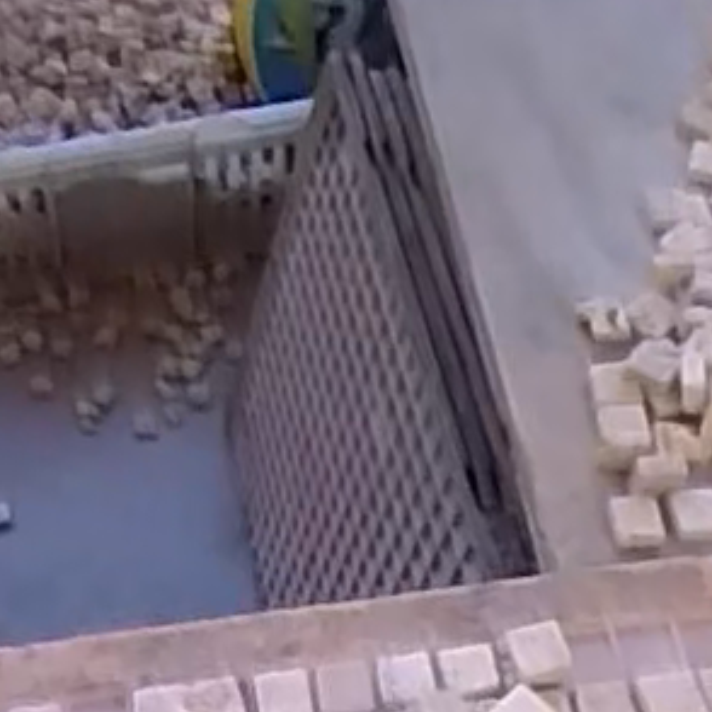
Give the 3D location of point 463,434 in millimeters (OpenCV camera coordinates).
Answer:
(47, 35, 699)

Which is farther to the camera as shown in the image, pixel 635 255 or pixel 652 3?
pixel 652 3

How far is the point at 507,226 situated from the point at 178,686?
0.698 feet

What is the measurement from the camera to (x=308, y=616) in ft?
1.514

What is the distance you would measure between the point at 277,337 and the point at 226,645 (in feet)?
1.598

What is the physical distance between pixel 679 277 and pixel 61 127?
1.987ft

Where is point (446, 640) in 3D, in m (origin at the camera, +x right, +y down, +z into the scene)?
(0.027, 0.083, 0.460)

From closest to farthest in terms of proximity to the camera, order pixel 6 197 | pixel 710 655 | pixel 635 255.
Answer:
pixel 710 655 → pixel 635 255 → pixel 6 197

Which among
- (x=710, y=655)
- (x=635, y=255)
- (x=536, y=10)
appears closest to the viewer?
(x=710, y=655)

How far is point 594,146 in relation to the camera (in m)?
0.580

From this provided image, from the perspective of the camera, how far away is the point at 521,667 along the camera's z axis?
1.458ft

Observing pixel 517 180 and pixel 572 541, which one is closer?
pixel 572 541

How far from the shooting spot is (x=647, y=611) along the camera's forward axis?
46.7 centimetres

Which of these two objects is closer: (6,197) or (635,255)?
(635,255)

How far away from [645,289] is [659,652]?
135 millimetres

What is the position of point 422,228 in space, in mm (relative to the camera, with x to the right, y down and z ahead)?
(31, -60, 761)

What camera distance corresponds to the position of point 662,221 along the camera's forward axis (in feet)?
1.848

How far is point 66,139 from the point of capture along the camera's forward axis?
40.81 inches

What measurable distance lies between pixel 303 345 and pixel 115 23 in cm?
33.1

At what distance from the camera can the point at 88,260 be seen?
1138 millimetres

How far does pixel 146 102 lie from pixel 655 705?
2.448 feet

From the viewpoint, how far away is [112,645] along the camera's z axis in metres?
0.453

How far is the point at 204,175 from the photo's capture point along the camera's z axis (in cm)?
109.5
